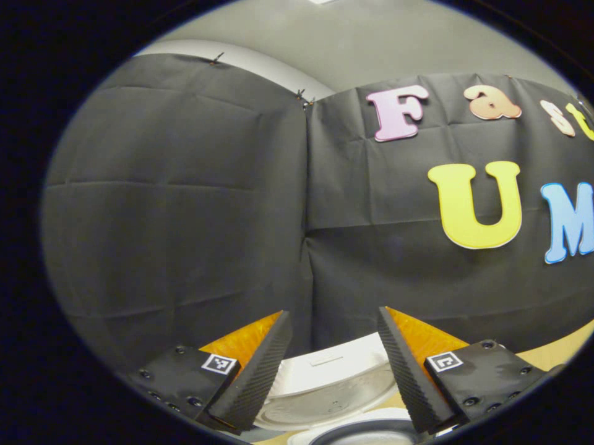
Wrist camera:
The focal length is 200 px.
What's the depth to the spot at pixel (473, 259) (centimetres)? The spot at pixel (473, 259) sits about 43.1 centimetres away.
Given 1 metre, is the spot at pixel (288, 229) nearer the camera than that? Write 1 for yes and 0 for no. 1
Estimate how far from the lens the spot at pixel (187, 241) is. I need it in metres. The depth is 0.547 metres.
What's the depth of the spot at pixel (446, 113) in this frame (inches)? The depth is 20.4 inches.
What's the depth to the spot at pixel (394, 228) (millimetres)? 628 millimetres or so.
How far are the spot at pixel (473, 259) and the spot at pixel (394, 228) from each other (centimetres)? I get 31.0 centimetres.
